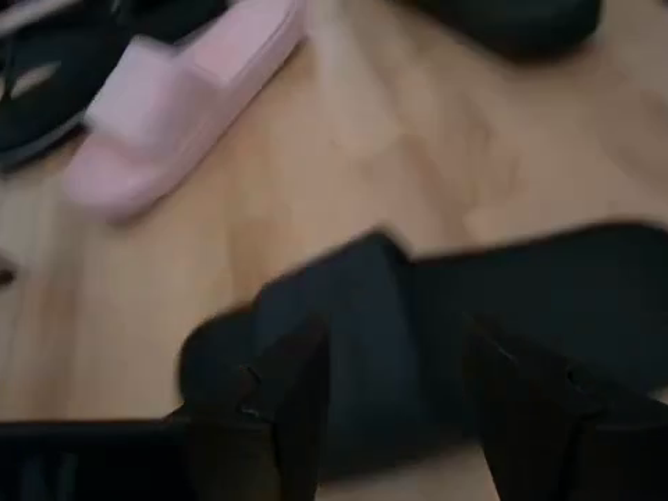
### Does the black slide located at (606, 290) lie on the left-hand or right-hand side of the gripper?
Should be right.

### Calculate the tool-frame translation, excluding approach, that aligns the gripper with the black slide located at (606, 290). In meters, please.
You'd move 0.103 m to the right and 0.028 m down.

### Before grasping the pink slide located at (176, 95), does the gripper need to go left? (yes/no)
Yes.

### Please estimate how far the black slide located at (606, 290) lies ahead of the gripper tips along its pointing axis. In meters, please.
Approximately 0.087 m.

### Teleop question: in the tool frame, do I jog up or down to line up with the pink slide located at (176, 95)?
To aim directly at the pink slide located at (176, 95), the end effector must shift, in its own frame, up.

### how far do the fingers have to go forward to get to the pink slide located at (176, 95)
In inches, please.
That'd be 9.6 in.

